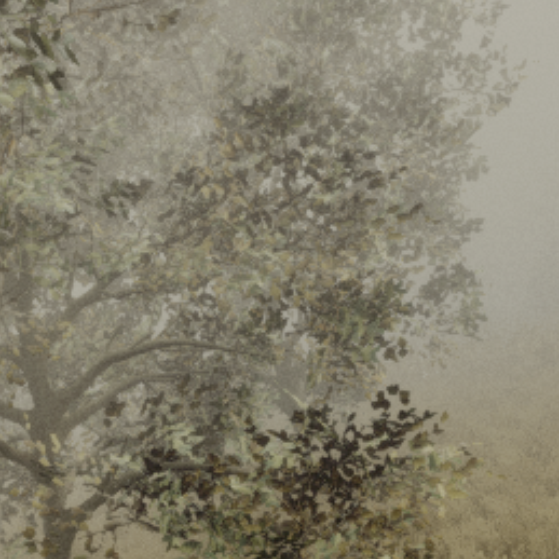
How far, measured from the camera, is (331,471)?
23.0ft

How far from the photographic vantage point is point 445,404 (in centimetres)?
2218

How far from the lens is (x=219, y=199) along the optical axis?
8.01 meters

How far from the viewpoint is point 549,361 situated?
90.9 feet

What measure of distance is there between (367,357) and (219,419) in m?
2.02

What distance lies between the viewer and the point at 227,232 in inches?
310

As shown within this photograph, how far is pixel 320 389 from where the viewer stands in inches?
706

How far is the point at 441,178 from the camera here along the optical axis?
16001 millimetres

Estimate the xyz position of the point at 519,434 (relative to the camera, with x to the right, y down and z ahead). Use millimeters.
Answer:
(5196, 3556, 15867)

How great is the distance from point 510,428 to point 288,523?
10.7 metres

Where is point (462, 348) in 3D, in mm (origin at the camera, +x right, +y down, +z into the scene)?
(8145, 3398, 32871)

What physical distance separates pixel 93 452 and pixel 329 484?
175 inches

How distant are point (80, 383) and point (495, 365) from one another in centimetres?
2489

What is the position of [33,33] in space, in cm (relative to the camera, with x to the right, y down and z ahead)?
(-145, -140, 405)

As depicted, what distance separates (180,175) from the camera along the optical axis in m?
7.17

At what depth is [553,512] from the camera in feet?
33.4
